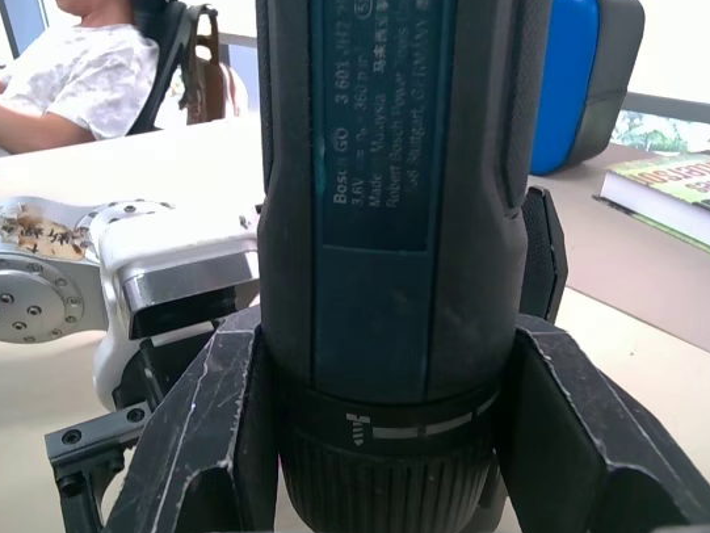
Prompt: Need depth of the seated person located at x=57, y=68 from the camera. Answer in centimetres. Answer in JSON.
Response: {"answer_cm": 111.4}

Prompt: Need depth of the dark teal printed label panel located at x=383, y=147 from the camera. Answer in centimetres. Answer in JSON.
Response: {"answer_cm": 6.0}

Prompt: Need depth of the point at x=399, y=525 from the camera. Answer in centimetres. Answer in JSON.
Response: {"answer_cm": 8.0}

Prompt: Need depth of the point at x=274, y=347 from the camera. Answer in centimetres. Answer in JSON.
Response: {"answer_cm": 7.4}

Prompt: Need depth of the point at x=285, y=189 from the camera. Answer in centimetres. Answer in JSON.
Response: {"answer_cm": 6.4}

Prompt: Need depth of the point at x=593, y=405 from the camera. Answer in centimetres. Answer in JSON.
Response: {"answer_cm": 6.3}

